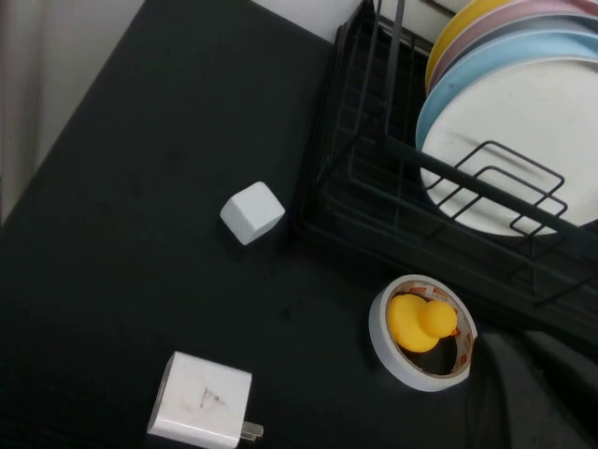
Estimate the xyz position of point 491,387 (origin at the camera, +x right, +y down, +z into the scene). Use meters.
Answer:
(0.033, 0.027, 0.097)

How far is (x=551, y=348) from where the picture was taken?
0.103 metres

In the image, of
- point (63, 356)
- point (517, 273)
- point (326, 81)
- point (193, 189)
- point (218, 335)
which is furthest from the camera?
point (326, 81)

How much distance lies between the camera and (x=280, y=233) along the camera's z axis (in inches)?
19.12

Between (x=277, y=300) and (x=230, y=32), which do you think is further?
(x=230, y=32)

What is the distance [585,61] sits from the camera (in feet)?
1.438

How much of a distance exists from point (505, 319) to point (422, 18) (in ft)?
1.233

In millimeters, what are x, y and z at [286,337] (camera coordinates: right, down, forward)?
(-7, 81, 434)

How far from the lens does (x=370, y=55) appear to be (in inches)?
24.35

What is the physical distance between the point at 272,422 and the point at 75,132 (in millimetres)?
275

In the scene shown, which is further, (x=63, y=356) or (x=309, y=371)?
(x=309, y=371)

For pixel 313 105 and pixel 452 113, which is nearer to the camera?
pixel 452 113

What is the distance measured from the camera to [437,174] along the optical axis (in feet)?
1.330

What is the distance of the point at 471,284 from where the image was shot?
0.518 meters

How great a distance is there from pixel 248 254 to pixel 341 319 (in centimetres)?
9.3

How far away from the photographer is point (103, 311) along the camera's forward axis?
15.27 inches

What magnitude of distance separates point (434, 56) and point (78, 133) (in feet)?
1.103

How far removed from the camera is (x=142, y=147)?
0.476 meters

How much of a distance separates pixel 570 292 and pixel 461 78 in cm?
21.8

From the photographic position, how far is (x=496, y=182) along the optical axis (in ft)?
1.726

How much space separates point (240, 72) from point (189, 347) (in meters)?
0.303

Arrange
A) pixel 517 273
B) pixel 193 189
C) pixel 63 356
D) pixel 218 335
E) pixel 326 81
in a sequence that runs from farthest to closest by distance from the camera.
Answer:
pixel 326 81 > pixel 517 273 > pixel 193 189 > pixel 218 335 > pixel 63 356

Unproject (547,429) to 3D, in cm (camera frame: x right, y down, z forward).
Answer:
(3.4, 2.7, 7.8)
